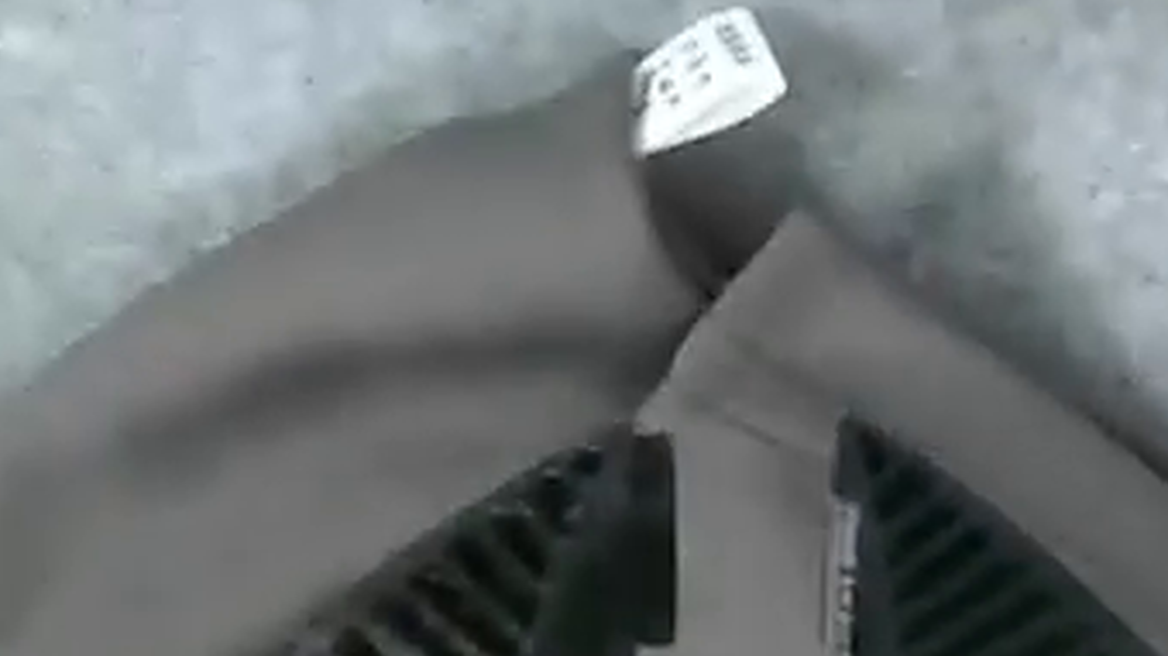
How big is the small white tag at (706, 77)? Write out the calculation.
Physical size ~ 1.5 cm
Endpoints: (636, 113), (768, 47)
Apparent size = sqrt((768 - 636)**2 + (113 - 47)**2) = 148 px
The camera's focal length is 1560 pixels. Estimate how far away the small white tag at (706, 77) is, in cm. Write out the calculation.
Distance = focal length * physical size / apparent size = 1560 * 1.5 / 148 = 15.8 cm
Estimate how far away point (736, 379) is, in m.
0.16
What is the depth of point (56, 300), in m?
0.17
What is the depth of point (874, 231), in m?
0.16
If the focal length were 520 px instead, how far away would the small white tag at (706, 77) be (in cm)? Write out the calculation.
Distance = focal length * physical size / apparent size = 520 * 1.5 / 148 = 5.3 cm
